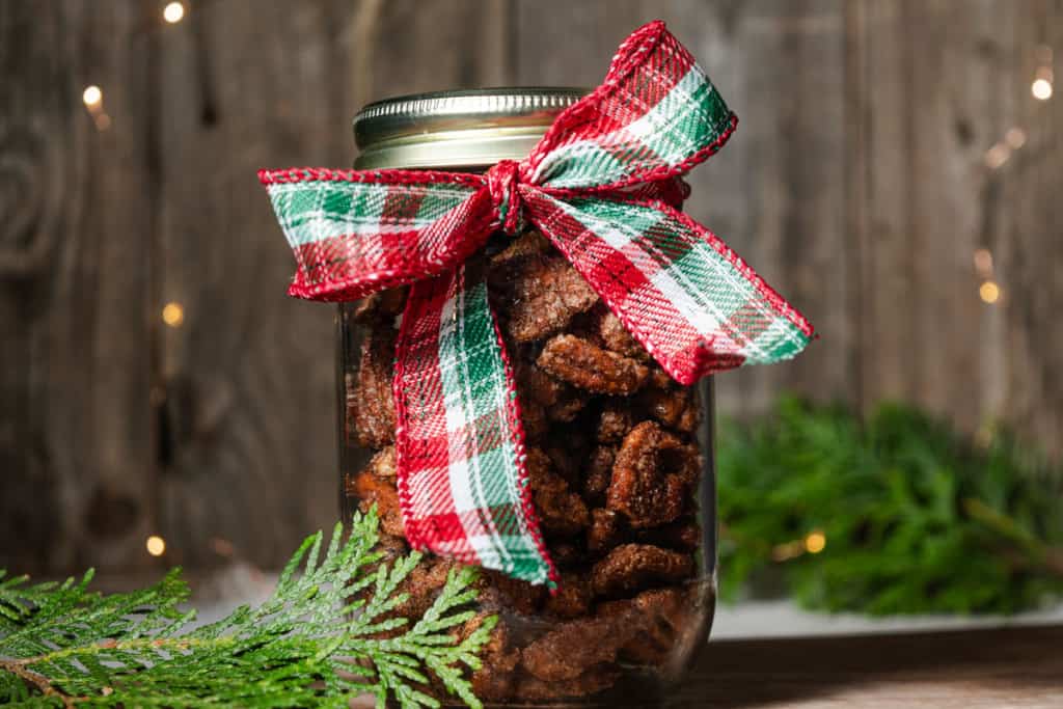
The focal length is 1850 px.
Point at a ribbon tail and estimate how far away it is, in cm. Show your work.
Pixel: (463, 434)
Opposite edges: (435, 277), (489, 568)
Size in the image = √((489 - 435)² + (568 - 277)²) = 296 px
Physical size ≈ 8.5 cm
Distance from the camera = focal length × physical size / size in the image = 1850 × 8.5 / 296 = 53.1 cm
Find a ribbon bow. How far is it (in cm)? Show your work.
Pixel: (604, 242)
Opposite edges: (396, 434), (723, 102)
Size in the image = √((723 - 396)² + (434 - 102)²) = 466 px
Physical size ≈ 13.5 cm
Distance from the camera = focal length × physical size / size in the image = 1850 × 13.5 / 466 = 53.6 cm
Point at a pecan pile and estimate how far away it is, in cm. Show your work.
Pixel: (573, 484)
Opposite edges: (490, 254), (618, 678)
Size in the image = √((618 - 490)² + (678 - 254)²) = 443 px
Physical size ≈ 12.8 cm
Distance from the camera = focal length × physical size / size in the image = 1850 × 12.8 / 443 = 53.5 cm
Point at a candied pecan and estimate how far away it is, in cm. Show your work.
Pixel: (374, 390)
Opposite edges: (371, 446), (379, 325)
Size in the image = √((379 - 371)² + (446 - 325)²) = 121 px
Physical size ≈ 3.6 cm
Distance from the camera = focal length × physical size / size in the image = 1850 × 3.6 / 121 = 55.0 cm
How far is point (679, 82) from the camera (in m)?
0.551
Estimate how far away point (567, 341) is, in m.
0.533
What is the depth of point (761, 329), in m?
0.525
